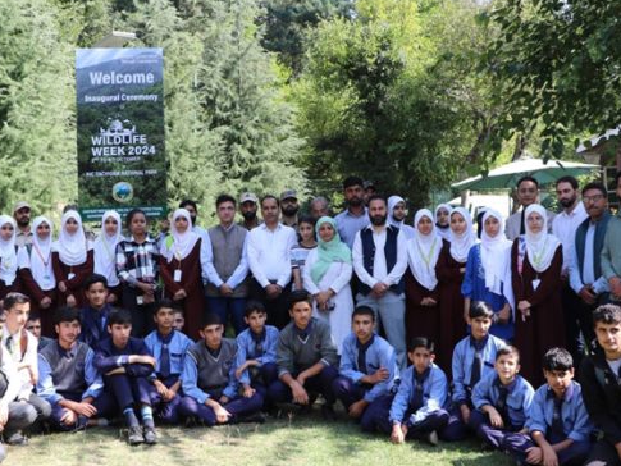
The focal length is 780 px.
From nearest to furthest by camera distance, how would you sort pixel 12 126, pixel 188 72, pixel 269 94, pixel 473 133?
pixel 12 126
pixel 188 72
pixel 269 94
pixel 473 133

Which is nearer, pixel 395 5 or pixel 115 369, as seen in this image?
pixel 115 369

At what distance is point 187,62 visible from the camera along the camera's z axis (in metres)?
16.5

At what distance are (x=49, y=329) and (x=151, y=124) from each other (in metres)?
2.77

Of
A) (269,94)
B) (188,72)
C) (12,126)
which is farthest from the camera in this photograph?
(269,94)

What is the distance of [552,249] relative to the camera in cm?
639

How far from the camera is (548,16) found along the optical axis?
827cm

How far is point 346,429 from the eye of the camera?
19.6 feet

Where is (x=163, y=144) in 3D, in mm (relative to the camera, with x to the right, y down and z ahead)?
(-1706, -1030, 8909)

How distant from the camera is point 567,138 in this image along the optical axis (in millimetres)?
7828

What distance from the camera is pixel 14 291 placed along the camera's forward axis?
7240 mm

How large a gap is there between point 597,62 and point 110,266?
4907mm

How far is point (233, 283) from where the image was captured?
7.22 meters

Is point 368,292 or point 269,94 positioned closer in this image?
point 368,292

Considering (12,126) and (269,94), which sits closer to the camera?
(12,126)

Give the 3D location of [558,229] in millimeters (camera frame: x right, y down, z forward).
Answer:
(2196, -30, 6960)

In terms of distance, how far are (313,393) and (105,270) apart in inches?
93.2

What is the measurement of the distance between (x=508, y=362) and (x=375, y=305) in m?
1.79

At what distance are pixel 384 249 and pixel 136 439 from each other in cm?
276

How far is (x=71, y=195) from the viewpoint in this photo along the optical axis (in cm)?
1389

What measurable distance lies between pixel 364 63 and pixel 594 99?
13.6 meters

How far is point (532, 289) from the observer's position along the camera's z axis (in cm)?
634

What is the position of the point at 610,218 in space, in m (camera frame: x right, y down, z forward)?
(2.37, -0.12, 6.24)
